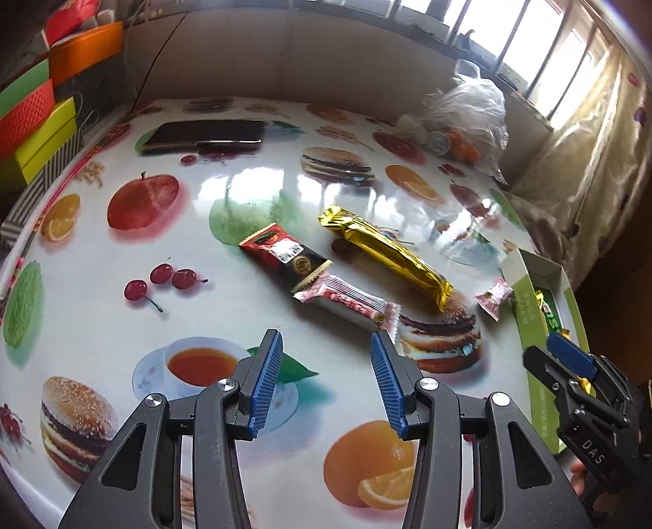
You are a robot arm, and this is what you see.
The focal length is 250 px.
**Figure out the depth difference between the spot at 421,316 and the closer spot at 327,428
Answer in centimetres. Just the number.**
6.1

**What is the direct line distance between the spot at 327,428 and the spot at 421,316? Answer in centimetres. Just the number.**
11.6

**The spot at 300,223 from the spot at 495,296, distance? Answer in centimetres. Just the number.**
20.4

